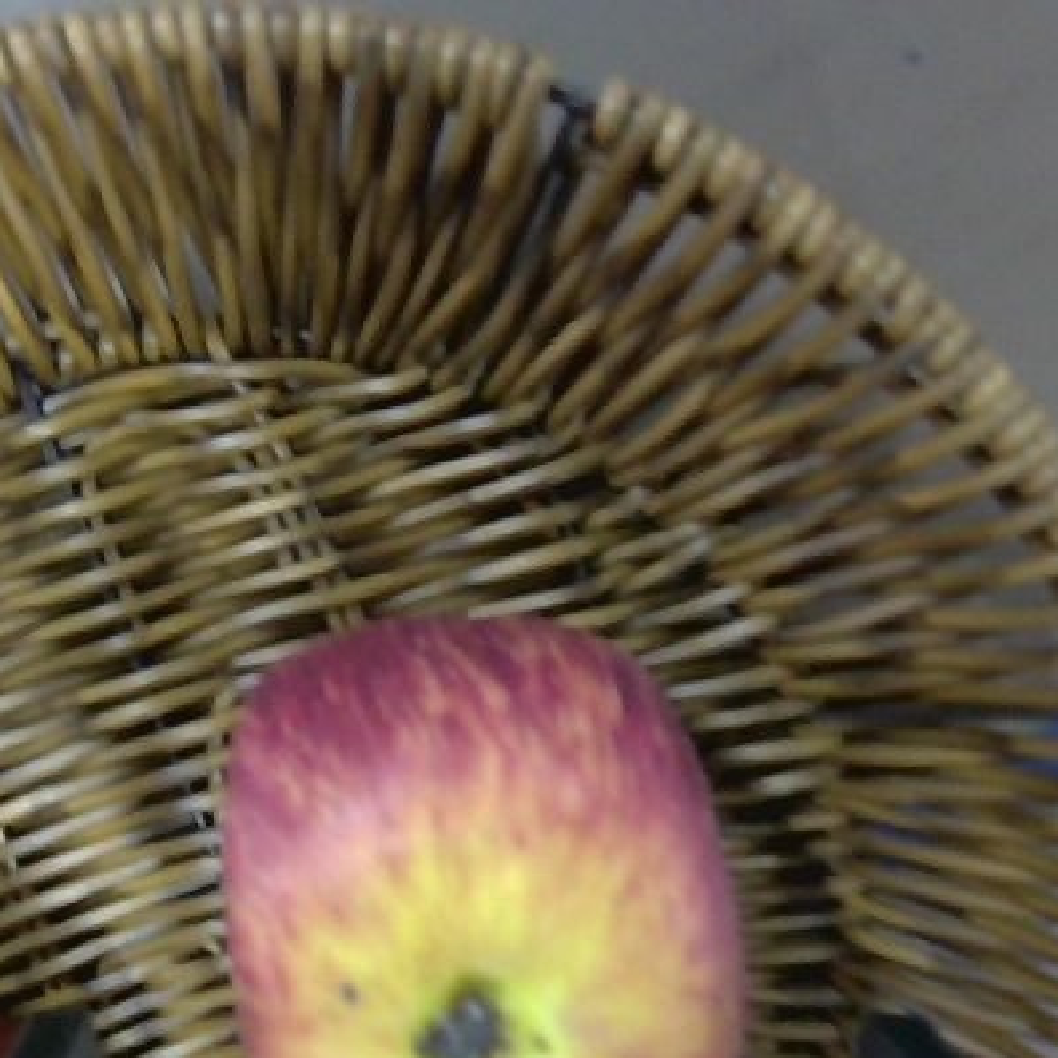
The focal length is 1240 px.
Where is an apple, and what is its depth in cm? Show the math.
Location: (484, 936)
Edges: (233, 965), (733, 889)
Apparent span = sqrt((733 - 233)^2 + (965 - 889)^2) = 506 px
Actual span ≈ 5.4 cm
Depth = focal length * actual span / apparent span = 1240 * 5.4 / 506 = 13.2 cm
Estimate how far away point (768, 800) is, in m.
0.187
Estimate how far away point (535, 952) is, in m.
0.124
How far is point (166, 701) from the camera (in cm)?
18.4
